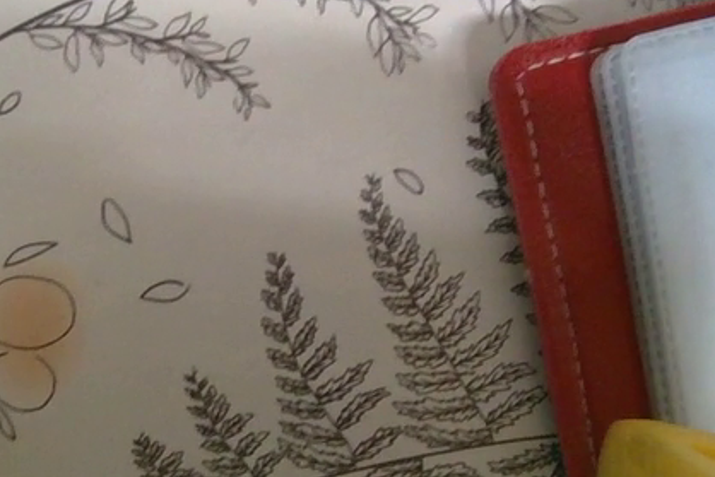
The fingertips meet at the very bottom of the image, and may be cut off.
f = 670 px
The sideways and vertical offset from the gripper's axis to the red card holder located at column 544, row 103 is 3.8 cm right and 4.5 cm up.
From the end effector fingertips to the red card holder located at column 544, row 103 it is 6.2 cm.
